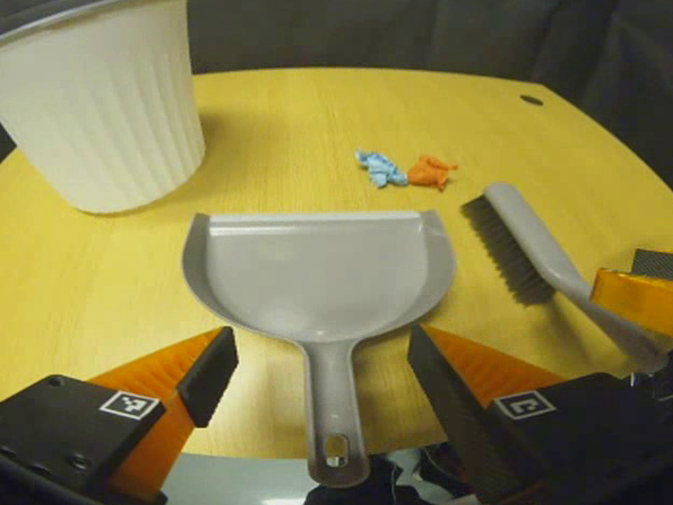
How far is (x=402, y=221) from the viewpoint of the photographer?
271mm

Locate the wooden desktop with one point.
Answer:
(48, 294)

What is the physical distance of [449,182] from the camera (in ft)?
1.08

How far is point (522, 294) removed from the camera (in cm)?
23.6

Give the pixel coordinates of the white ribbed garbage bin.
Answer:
[89, 107]

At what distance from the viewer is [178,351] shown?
0.12 metres

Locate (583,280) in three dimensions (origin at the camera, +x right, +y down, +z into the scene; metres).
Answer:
(0.166, 0.027, 0.187)

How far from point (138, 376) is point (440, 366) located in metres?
0.11

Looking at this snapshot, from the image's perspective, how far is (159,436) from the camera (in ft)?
0.24

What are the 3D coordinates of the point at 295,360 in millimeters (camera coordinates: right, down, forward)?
(-26, 80, 210)

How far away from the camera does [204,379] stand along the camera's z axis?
0.11 metres

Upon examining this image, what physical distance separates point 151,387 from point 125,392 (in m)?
0.01

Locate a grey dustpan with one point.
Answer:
(316, 275)

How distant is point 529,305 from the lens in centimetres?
23.5

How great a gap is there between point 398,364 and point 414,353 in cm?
5.9

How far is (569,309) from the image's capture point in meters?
0.23

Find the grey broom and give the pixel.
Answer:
(536,252)

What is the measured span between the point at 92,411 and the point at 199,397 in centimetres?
4.5
